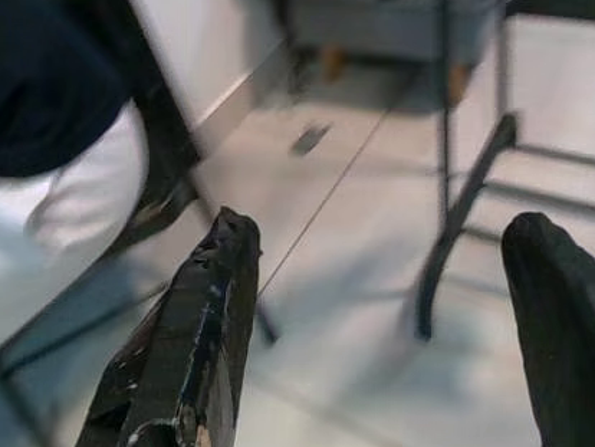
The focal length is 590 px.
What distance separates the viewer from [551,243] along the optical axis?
90 millimetres

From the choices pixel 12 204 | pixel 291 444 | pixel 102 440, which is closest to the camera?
pixel 102 440

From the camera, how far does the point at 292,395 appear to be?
34.39 inches

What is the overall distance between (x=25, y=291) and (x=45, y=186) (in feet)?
0.414

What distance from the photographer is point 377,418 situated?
0.837 metres

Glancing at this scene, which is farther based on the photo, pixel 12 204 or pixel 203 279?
pixel 12 204

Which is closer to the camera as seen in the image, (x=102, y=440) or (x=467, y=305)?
(x=102, y=440)

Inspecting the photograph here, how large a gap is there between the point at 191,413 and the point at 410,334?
856mm

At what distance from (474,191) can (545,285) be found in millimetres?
877

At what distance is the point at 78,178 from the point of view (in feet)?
2.087

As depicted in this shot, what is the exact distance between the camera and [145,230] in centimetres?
78.1

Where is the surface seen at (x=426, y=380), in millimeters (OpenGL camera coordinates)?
(182, -220, -836)

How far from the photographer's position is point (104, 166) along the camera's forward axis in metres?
0.659

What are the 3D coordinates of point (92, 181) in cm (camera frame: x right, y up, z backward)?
(-22.6, 4.7, -65.0)

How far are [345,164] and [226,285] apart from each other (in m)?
1.107

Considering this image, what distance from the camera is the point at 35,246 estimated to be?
619mm

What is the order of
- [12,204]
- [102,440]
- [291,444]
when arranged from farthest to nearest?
[291,444] → [12,204] → [102,440]

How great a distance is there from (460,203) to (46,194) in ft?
1.938

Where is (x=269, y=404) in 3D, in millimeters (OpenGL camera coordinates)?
(-40, -263, -877)

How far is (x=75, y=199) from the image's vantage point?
0.637m

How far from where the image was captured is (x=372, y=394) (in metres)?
0.850

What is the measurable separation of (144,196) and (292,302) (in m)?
0.319
